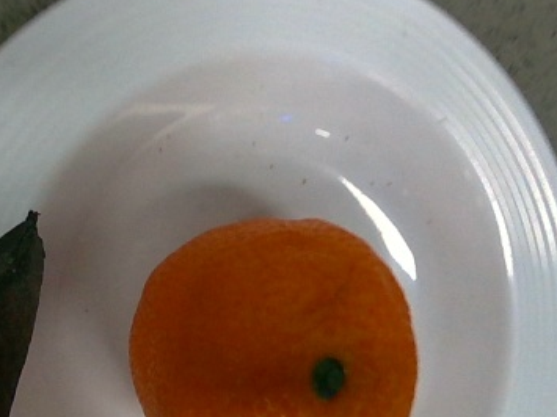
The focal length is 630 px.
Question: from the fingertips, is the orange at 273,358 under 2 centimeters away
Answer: nope

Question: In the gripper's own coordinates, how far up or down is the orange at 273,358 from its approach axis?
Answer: down 3.7 centimeters

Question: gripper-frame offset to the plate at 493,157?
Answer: right 7.3 centimeters, down 4.3 centimeters, forward 9.6 centimeters

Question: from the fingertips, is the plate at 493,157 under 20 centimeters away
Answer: yep

